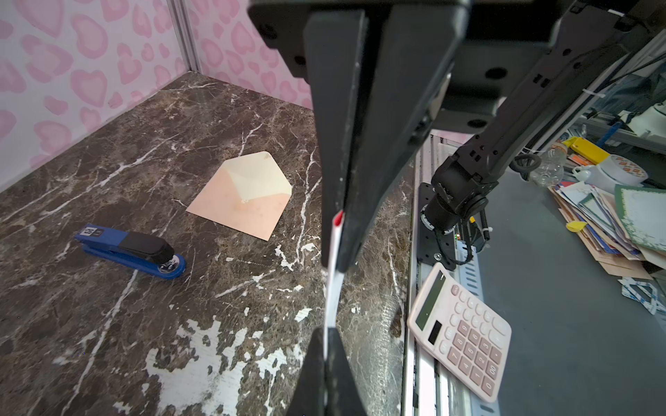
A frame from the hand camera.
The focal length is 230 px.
**Question:** Slicing the image top to bottom at a point between the blue stapler and the envelope, would the blue stapler be in the left or right half?
**Answer:** left

**Question:** Loading items starting from the right side of the image, is the envelope loaded before or after the blue stapler?
**Answer:** before

